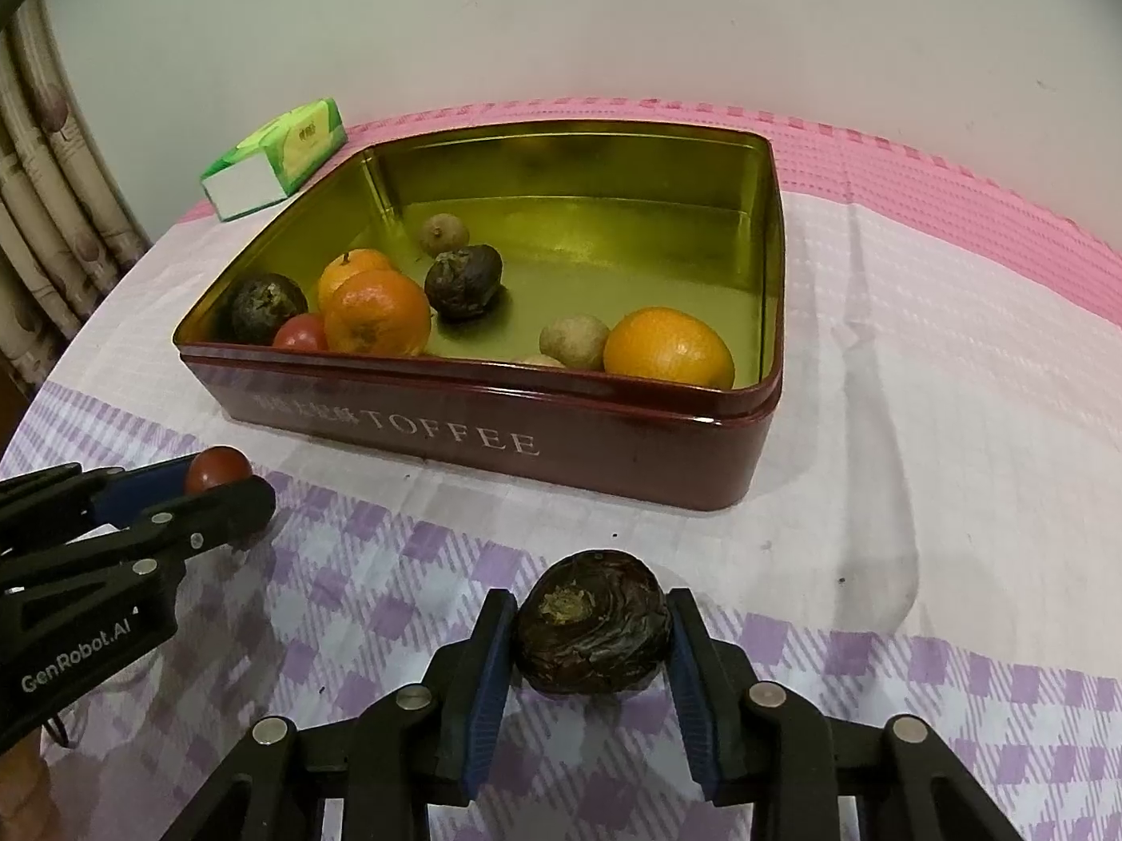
Someone faces the lens and wants the tomato at (x=300, y=332). Starting from the dark wrinkled fruit at (x=592, y=628), which way should they reach, their left or right?
Answer:
Right.
If the tomato at (x=300, y=332) were knocked straight sideways toward the closer of the photo's left and right edges, which edge would it head for, left or right?
Answer:
Left.
In a depth map from this camera where larger values mean farther, would the dark wrinkled fruit at (x=592, y=628) have a smaller value than the tomato at (x=300, y=332)?
Answer:
Yes.
If rows were numbered upward starting from the bottom edge, which of the dark wrinkled fruit at (x=592, y=628) or the tomato at (x=300, y=332) would be in a lower-numbered row?
Answer:
The dark wrinkled fruit.
To make the tomato at (x=300, y=332) as far from the camera as the dark wrinkled fruit at (x=592, y=628), which way would the tomato at (x=300, y=332) need to move, away from the camera or toward the camera?
Answer:
Toward the camera.
